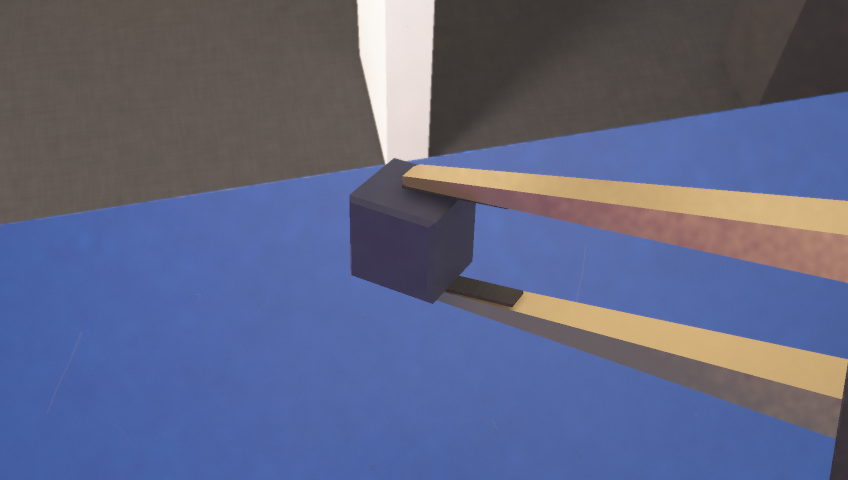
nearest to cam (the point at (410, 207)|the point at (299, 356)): point at (410, 207)
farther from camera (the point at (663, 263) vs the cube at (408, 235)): point at (663, 263)
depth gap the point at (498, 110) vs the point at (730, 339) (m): 1.338
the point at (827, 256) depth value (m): 0.221
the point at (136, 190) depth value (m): 1.505
